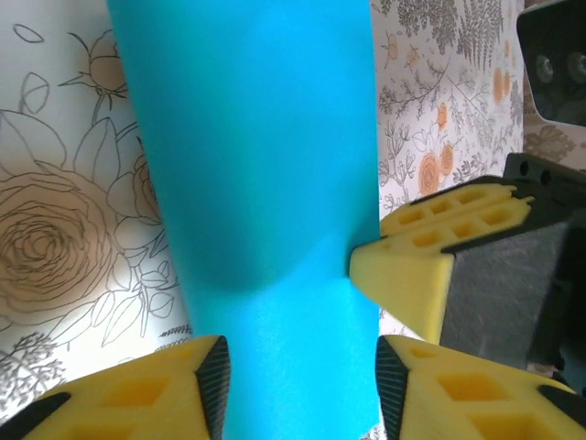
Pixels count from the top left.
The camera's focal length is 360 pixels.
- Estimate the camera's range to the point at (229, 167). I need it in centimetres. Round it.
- 10 cm
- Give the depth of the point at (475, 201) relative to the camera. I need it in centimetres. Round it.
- 14 cm
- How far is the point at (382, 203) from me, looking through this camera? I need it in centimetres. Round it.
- 23 cm
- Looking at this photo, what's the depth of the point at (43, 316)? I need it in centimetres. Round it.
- 10 cm
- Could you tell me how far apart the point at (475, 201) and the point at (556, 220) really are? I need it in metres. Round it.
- 0.03 m
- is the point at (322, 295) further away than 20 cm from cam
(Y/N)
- N
